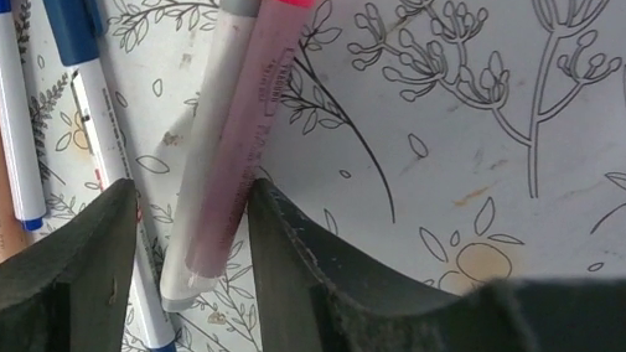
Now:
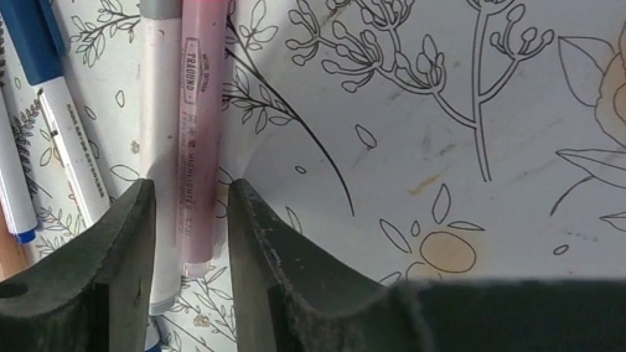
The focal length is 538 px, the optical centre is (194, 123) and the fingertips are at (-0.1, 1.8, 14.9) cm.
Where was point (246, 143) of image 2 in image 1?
[291, 144]
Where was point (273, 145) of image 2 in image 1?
[319, 148]
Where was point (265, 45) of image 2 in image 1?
[326, 46]
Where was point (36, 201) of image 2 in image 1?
[47, 187]
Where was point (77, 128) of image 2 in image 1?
[110, 114]
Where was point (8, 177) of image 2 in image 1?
[21, 160]
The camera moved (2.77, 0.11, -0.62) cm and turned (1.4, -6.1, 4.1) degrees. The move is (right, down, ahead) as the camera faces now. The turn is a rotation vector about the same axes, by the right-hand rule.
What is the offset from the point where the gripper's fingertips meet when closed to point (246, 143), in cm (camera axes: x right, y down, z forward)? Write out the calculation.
Match in image 1: (291, 144)
Lens distortion: small
Corrected for the turn = (291, 144) rotated by (-1.4, 6.1, -4.1) degrees = (353, 149)
Shift in x = 353 - 246 = 107 px
Pixels from centre = 353 - 194 = 159 px
Depth = (focal length × move right - pixels from centre × move ahead) / shift = (538 × 2.77 - 159 × (-0.62)) / 107 = (1490.26 - (-98.58)) / 107 = 1588.84 / 107 = 14.8 cm
Right of the camera = (x - centre x) × depth / focal length = (246 - 194) × 14.8 / 538 = 1.4 cm
Down from the camera = (y - centre y) × depth / focal length = (143 - 123) × 14.8 / 538 = 0.6 cm
From the fingertips = (right, down, depth) - fingertips = (1.4, 0.6, 14.8) - (-0.1, 1.8, 14.9) = (1.5, -1.2, -0.1) cm
Between the fingers? maybe
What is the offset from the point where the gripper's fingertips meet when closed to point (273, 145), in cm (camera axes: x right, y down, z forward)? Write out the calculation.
Match in image 1: (319, 148)
Lens distortion: small
Corrected for the turn = (319, 148) rotated by (-1.4, 6.1, -4.1) degrees = (383, 151)
Shift in x = 383 - 273 = 110 px
Pixels from centre = 383 - 194 = 189 px
Depth = (focal length × move right - pixels from centre × move ahead) / shift = (538 × 2.77 - 189 × (-0.62)) / 110 = (1490.26 - (-117.18)) / 110 = 1607.44 / 110 = 14.6 cm
Right of the camera = (x - centre x) × depth / focal length = (273 - 194) × 14.6 / 538 = 2.1 cm
Down from the camera = (y - centre y) × depth / focal length = (145 - 123) × 14.6 / 538 = 0.6 cm
From the fingertips = (right, down, depth) - fingertips = (2.1, 0.6, 14.6) - (-0.1, 1.8, 14.9) = (2.2, -1.2, -0.3) cm
Between the fingers? maybe
